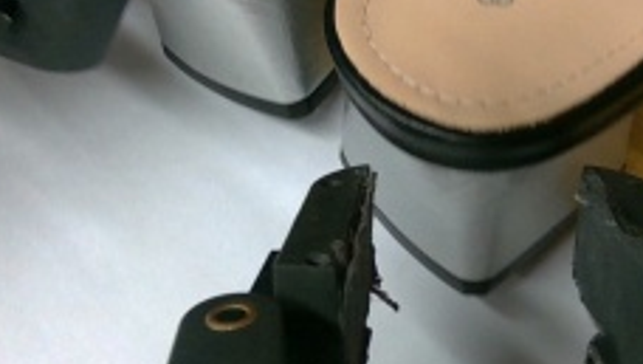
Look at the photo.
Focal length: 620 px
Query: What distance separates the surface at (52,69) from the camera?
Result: The depth is 141 millimetres.
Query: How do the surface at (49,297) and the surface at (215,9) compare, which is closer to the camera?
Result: The surface at (215,9), I think.
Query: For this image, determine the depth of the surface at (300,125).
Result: It's roughly 176 millimetres from the lens.
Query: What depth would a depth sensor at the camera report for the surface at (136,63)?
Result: Maybe 201 millimetres.
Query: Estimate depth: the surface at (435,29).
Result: Roughly 101 millimetres.
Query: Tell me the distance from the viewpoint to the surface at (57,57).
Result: Approximately 139 millimetres.
